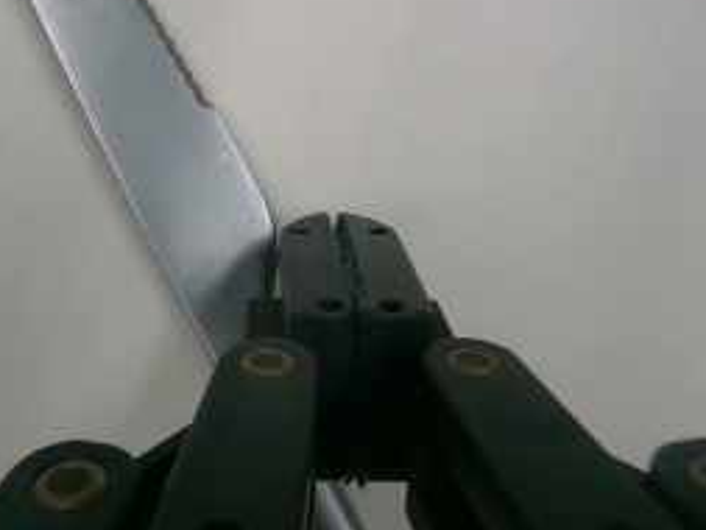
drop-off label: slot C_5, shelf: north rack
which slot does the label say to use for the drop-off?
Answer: slot C_5
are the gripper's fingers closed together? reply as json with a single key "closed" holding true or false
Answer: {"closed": true}
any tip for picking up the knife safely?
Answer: hold it by the handle, away from the serrated edge
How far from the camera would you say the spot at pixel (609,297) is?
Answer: About 0.128 m
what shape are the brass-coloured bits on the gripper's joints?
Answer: round, like rings
